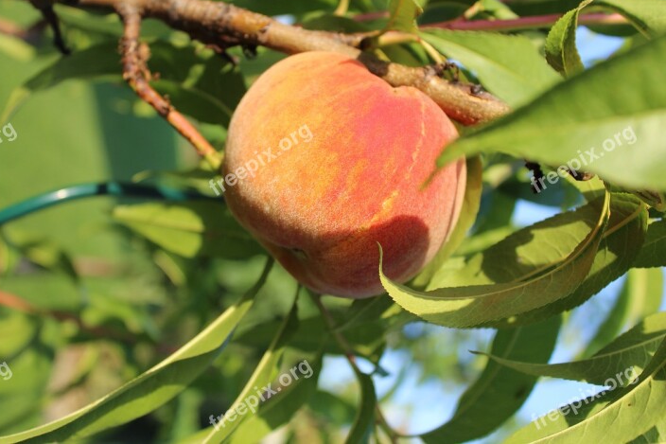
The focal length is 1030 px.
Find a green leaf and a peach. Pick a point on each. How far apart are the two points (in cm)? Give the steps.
Green leaf: at (145, 383), depth ≈ 29.9 cm
Peach: at (341, 173), depth ≈ 28.4 cm
Offset across the image ≈ 8.3 cm
Depth offset = 29.9 - 28.4 = 1.5 cm
Distance = √(offset across the image² + depth offset²) = √(8.3² + 1.5²) = 8.4 cm
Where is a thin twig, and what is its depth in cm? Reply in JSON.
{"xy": [148, 92], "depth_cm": 32.9}
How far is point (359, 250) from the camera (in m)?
0.293
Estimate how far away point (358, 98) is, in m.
0.290
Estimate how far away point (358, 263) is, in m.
0.295
